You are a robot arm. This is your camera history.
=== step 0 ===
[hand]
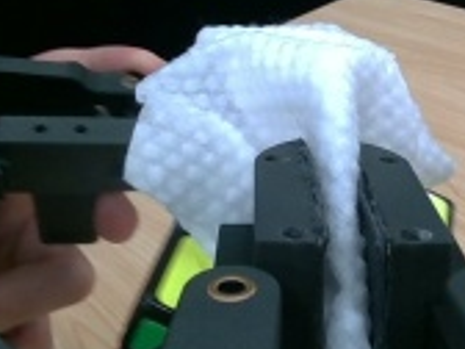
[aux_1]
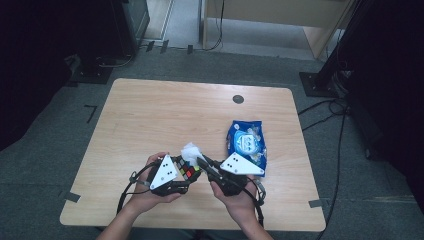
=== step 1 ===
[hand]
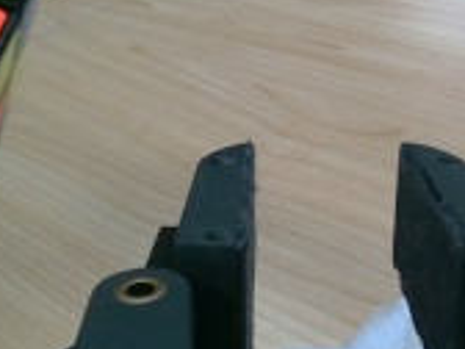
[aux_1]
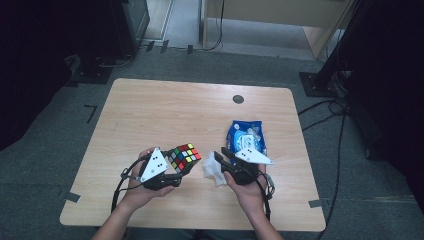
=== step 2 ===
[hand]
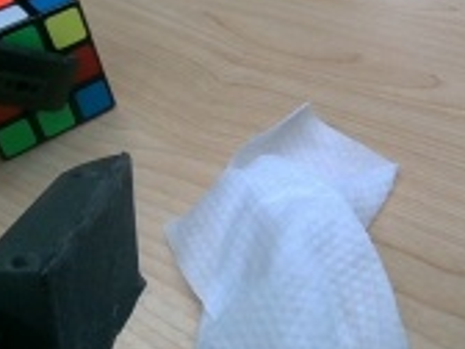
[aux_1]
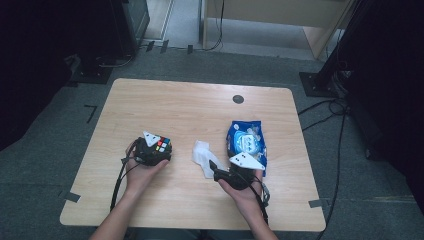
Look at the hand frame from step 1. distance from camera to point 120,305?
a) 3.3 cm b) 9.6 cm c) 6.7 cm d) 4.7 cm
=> c
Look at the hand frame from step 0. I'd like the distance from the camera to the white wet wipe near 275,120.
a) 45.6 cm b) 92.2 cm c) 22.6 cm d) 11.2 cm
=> d
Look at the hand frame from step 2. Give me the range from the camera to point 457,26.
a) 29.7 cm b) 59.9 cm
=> a
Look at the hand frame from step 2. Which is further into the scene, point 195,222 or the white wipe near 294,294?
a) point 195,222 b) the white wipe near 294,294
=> a
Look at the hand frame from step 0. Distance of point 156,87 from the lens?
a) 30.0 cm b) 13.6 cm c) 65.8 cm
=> b
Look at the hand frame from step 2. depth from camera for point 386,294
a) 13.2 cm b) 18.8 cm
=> b
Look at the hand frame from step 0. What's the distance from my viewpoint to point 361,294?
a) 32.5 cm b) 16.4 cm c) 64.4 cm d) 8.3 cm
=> d
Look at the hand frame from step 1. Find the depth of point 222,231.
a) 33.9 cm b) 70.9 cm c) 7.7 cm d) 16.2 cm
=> c
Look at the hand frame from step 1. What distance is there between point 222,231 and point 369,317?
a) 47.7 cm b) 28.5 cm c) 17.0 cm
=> c
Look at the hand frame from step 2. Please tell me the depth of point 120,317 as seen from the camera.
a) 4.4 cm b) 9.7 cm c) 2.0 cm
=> b
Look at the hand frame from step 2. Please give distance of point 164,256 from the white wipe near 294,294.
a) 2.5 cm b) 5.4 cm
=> b
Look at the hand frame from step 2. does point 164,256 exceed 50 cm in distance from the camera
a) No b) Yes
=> a
